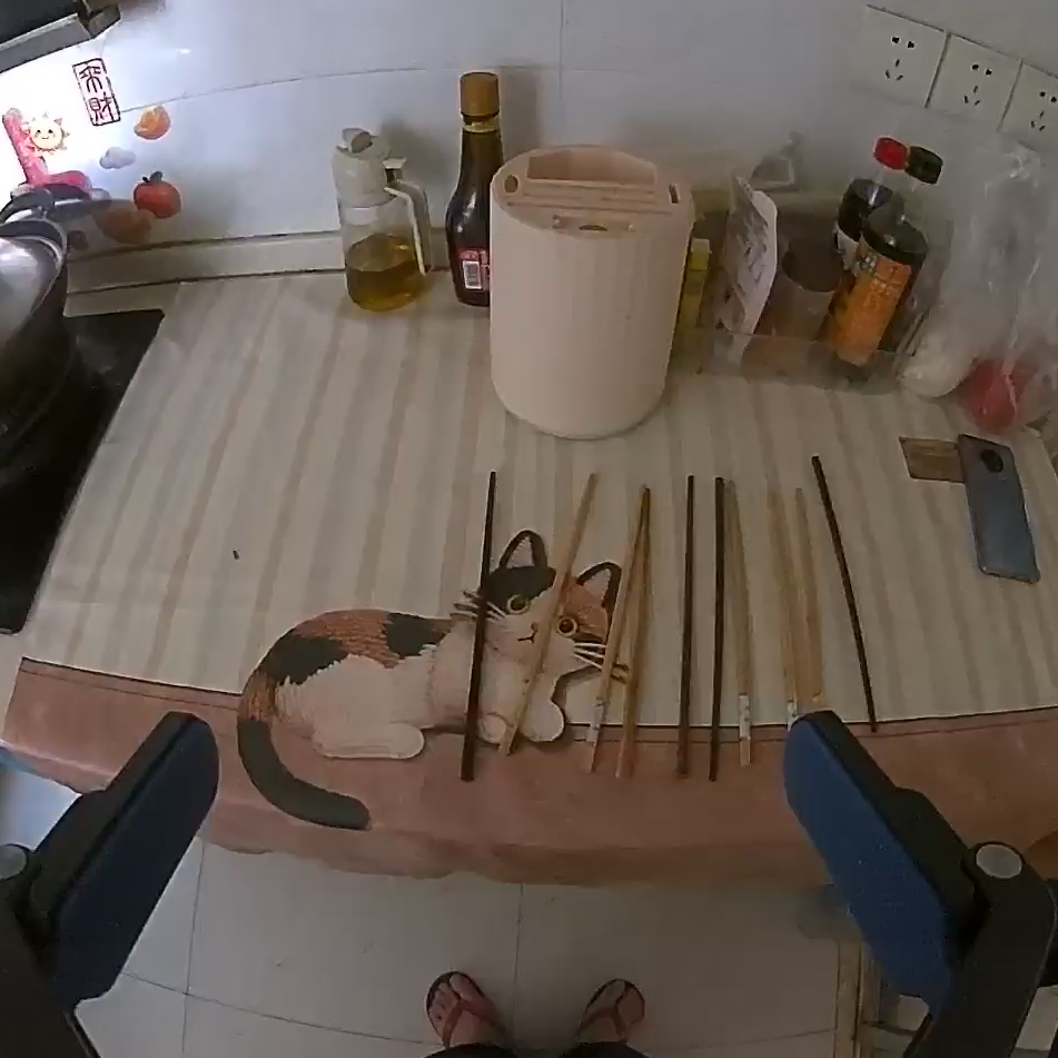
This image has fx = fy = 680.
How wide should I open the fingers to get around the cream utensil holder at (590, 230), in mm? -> About 134 mm.
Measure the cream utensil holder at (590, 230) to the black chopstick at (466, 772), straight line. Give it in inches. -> About 13.8 in.
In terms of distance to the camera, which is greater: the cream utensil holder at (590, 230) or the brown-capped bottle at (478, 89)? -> The brown-capped bottle.
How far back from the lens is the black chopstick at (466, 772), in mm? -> About 412 mm.
